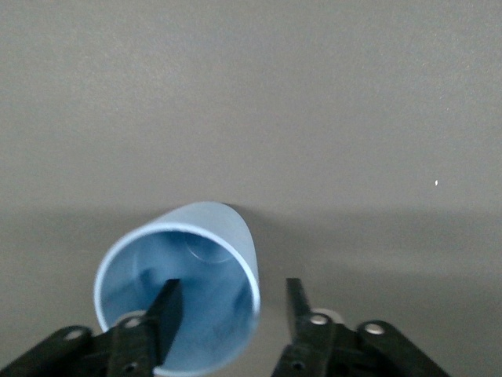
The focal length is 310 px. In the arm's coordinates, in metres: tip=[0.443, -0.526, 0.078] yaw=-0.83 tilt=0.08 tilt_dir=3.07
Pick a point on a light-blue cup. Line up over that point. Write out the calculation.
Light-blue cup: pixel (197, 260)
Going straight down, the gripper lands at: (242, 271)
Gap right in the picture ~ -0.037 m
Gap up in the picture ~ -0.001 m
Picture right, in the arm's axes = (cos(yaw), sin(yaw)) = (cos(-0.83), sin(-0.83)) = (0.675, -0.738)
Picture up, in the arm's axes = (-sin(yaw), cos(yaw)) = (0.738, 0.675)
Move = gap right * picture right + gap up * picture up = -0.037 * (0.675, -0.738) + (-0.001) * (0.738, 0.675) = (-0.026, 0.027) m
Goal = tip + move = (0.443, -0.526) + (-0.026, 0.027) = (0.417, -0.499) m
Distance to move = sqrt((-0.026)**2 + 0.027**2) = 0.037 m
Already lined up (within 0.02 m)? 0.037 >= 0.02, so no
